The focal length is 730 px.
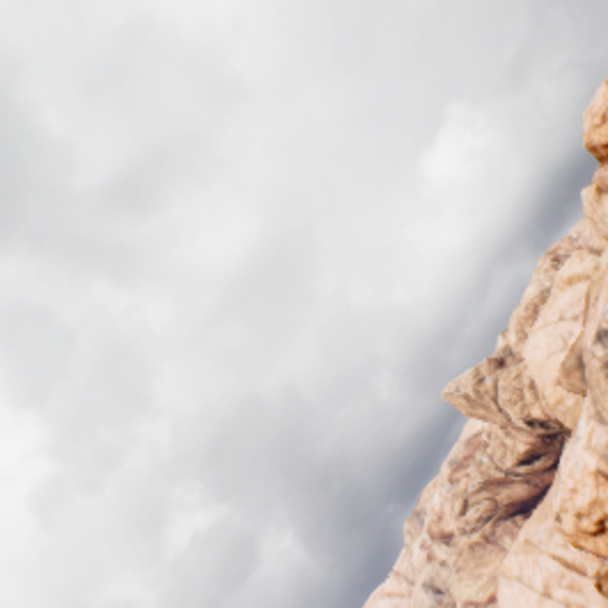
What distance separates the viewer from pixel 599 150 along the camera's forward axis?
178 feet

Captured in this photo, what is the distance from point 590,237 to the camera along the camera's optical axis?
199ft

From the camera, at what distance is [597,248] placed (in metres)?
59.5

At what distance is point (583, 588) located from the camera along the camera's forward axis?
5259 cm

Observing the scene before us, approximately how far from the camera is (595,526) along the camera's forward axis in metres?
37.4

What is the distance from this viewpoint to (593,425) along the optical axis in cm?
3651

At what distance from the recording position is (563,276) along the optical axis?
6250 centimetres

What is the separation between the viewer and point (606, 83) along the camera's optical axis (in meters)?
54.0

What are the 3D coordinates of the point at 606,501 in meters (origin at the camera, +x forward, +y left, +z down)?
(36.04, -15.51, 9.94)

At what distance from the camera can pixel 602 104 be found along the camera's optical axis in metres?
54.1
